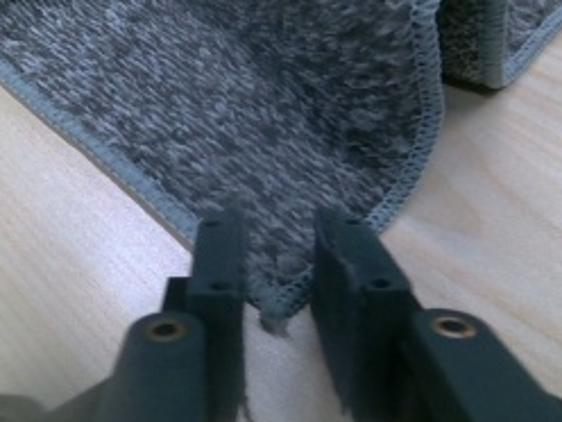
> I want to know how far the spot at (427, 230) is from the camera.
approx. 12.4 centimetres
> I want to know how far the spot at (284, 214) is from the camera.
approx. 10.4 centimetres
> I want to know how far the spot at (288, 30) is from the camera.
approx. 13.1 centimetres
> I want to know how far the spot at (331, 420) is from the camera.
approx. 9.8 centimetres
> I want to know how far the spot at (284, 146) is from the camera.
approx. 11.8 centimetres
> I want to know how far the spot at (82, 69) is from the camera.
approx. 14.0 centimetres
